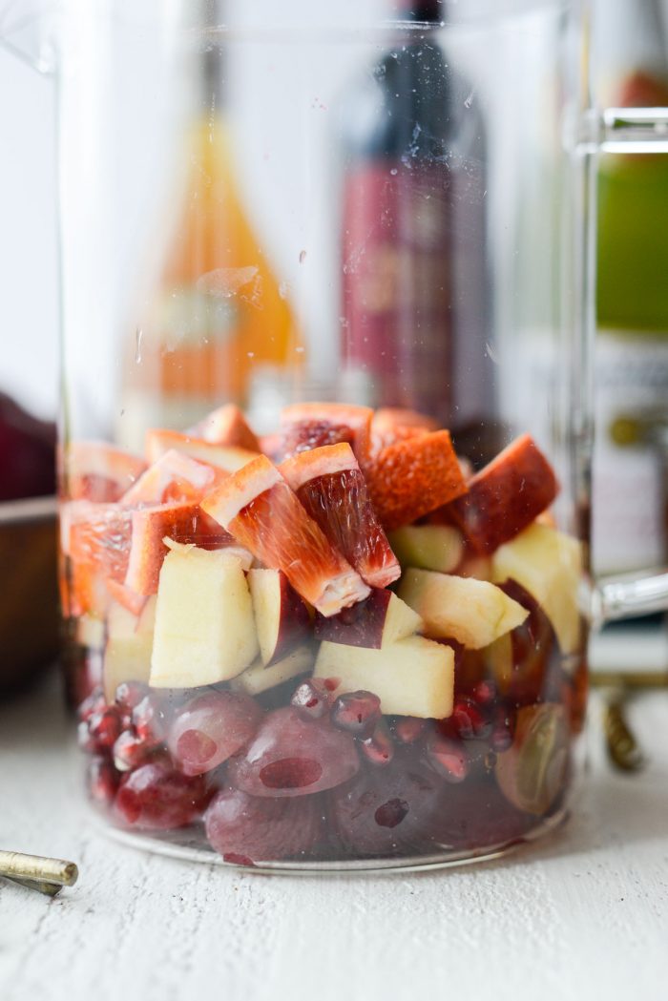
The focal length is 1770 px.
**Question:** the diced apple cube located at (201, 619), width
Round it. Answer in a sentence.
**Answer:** The diced apple cube located at (201, 619) measures 0.02 meters across.

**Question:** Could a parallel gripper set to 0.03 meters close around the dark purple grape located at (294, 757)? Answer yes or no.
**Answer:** yes

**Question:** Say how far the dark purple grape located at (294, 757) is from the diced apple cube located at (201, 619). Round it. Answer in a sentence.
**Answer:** The estimated distance from the diced apple cube located at (201, 619) to the dark purple grape located at (294, 757) is 0.03 meters.

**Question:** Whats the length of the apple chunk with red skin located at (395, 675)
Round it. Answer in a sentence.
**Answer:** Lengthwise, the apple chunk with red skin located at (395, 675) comes in at around 0.03 meters.

